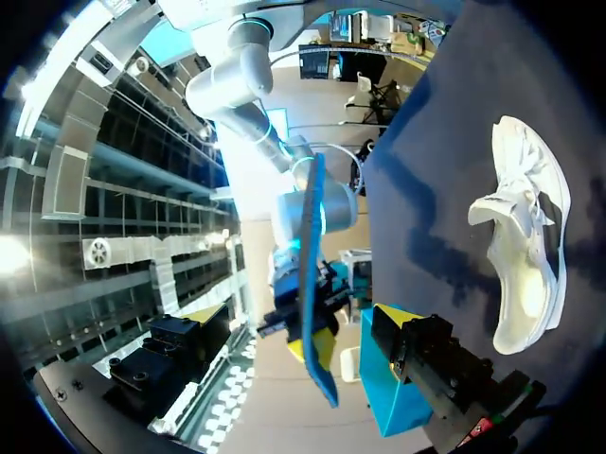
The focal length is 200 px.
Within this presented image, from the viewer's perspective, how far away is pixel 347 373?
1886mm

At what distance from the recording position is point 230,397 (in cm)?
373.3

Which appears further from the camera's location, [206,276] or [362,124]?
[206,276]

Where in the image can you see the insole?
[312, 275]

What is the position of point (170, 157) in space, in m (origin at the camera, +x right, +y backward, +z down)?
(-3.209, -3.929, -1.837)

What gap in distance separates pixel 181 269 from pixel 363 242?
4.226 meters

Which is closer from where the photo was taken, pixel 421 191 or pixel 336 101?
pixel 421 191

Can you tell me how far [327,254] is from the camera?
240.6 cm

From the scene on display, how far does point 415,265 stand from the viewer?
52.5cm

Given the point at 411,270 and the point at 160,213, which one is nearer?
the point at 411,270

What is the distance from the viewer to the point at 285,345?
7.838 ft

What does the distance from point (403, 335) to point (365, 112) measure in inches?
93.04

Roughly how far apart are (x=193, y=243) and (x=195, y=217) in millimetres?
891

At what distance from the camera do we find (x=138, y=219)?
3.165 m

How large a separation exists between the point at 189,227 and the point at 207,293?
6.345ft

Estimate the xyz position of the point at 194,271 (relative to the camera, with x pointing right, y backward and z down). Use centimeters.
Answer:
(-286.5, -477.3, 107.4)

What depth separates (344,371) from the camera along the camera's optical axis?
1.924 m

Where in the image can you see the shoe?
[526, 246]

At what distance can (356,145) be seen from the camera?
2.116 m
